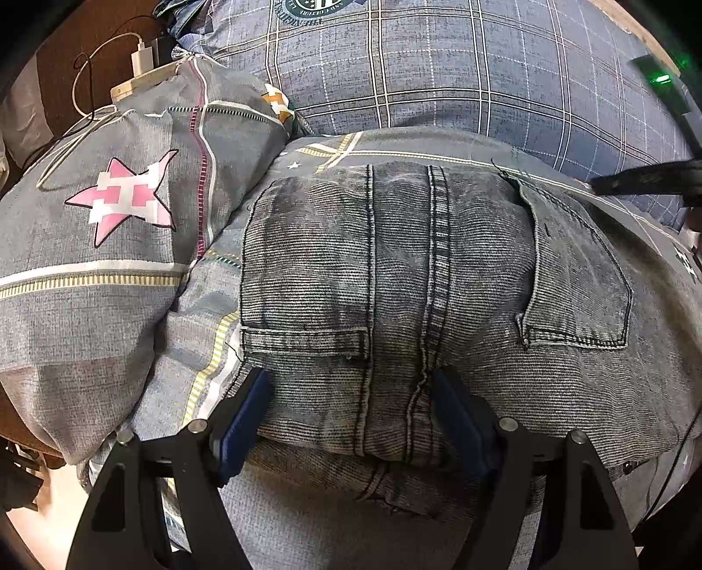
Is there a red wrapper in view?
No, there isn't one.

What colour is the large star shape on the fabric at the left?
The star is pink and white.

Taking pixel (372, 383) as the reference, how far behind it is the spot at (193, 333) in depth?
4cm.

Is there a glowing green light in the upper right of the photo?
Yes, a small green light is glowing on a dark object there.

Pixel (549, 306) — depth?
10cm.

